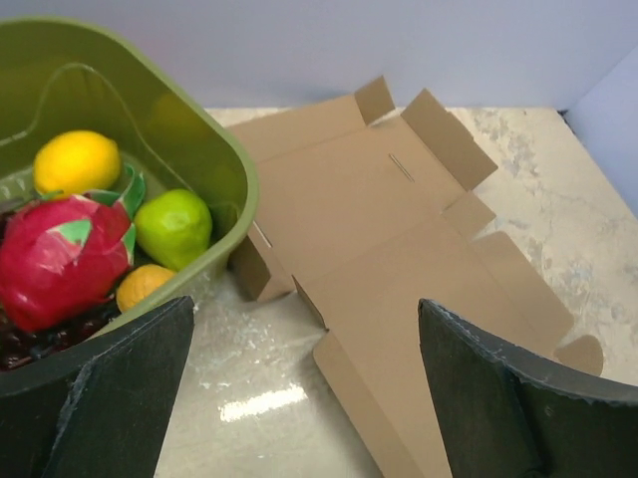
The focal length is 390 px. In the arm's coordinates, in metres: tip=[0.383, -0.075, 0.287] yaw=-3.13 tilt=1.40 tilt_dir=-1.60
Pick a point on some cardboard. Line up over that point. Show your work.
Cardboard: pixel (371, 214)
Going straight down, the gripper lands at: (243, 413)
Error right in the image ≈ 0.147 m
Error up in the image ≈ 0.259 m
Image right, in the arm's axes = (cos(yaw), sin(yaw)) = (cos(-3.13), sin(-3.13)) = (-1.000, -0.012)
Image up, in the arm's axes = (-sin(yaw), cos(yaw)) = (0.012, -1.000)
Move = error right × image right + error up × image up = 0.147 × (-1.000, -0.012) + 0.259 × (0.012, -1.000) = (-0.144, -0.261) m
Goal = tip + move = (0.383, -0.075) + (-0.144, -0.261) = (0.239, -0.336) m
Distance to move = √((-0.144)² + (-0.261)²) = 0.298 m
Lined up already (within 0.02 m)? 0.298 ≥ 0.02, so no
